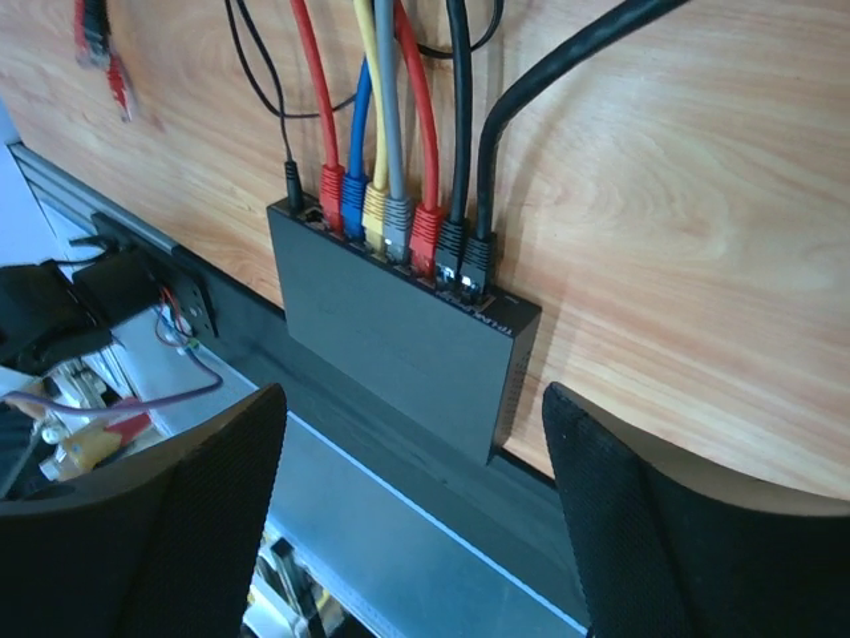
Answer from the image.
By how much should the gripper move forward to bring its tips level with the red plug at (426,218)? 9.5 centimeters
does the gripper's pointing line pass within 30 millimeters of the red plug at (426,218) yep
